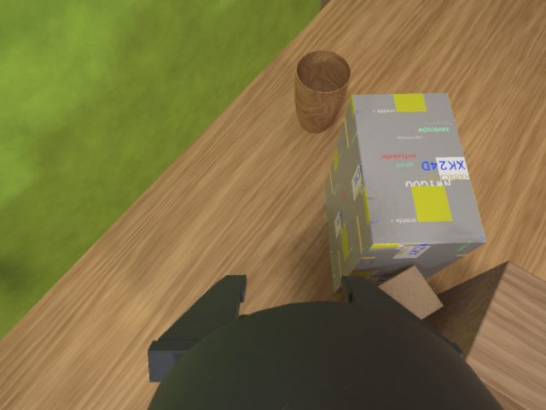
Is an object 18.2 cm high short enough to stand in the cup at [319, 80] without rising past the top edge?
no

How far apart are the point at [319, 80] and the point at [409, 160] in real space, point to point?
roughly 25.7 cm

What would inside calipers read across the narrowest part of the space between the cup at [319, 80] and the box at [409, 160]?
roughly 7.7 cm

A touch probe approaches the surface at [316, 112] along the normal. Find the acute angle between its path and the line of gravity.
roughly 87 degrees

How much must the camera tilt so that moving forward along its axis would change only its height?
roughly 24 degrees

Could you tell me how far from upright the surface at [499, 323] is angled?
roughly 90 degrees

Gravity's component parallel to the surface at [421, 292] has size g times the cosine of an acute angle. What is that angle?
roughly 90 degrees

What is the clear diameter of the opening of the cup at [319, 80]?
roughly 6.5 cm

